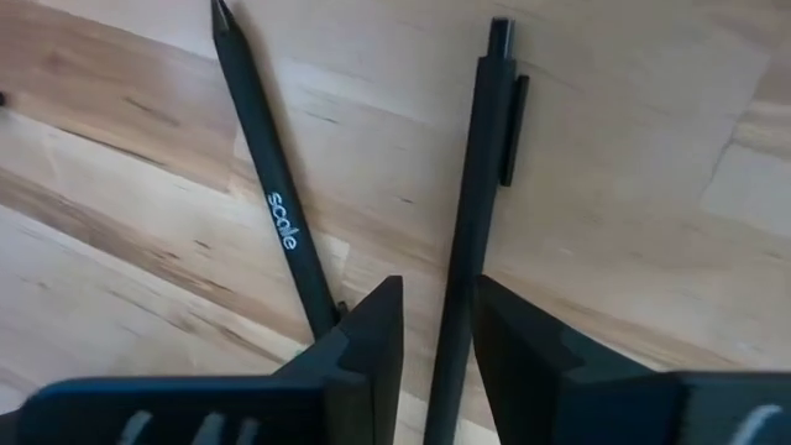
### How far should the hand move laterally to line up with the clip pen near (x=478, y=186)? No need to be exact.
1 centimeter to the right.

